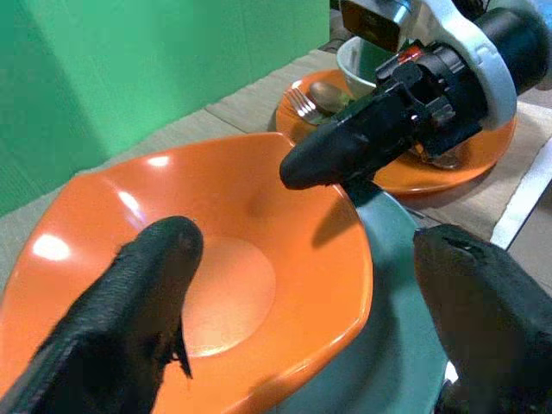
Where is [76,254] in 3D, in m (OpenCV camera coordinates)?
(-0.127, 0.030, 0.219)

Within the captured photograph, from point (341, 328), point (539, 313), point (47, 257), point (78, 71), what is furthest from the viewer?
point (78, 71)

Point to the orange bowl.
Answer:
(216, 260)

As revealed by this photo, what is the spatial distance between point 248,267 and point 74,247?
112mm

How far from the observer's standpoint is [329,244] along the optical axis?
0.663 feet

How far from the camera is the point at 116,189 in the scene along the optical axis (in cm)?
24.7

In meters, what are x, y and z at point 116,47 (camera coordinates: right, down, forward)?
(-0.153, -0.152, 0.330)

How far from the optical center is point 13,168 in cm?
31.5

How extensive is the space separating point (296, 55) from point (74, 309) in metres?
0.506

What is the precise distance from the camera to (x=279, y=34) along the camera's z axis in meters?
0.460

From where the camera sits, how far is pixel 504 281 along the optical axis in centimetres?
6.7

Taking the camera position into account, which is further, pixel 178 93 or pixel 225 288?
pixel 178 93

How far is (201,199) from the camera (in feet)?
0.856

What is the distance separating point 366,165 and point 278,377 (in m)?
0.110

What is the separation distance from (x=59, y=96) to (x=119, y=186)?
0.138m

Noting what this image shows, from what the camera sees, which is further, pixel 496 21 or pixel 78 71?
pixel 78 71

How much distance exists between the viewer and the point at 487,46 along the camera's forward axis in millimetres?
157

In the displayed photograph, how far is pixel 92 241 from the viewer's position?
0.229 metres
